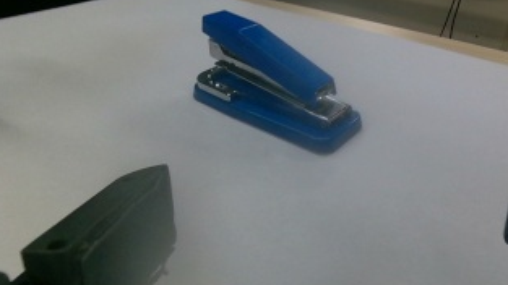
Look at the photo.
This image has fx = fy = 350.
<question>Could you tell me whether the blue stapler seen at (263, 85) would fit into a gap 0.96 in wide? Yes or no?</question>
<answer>no</answer>
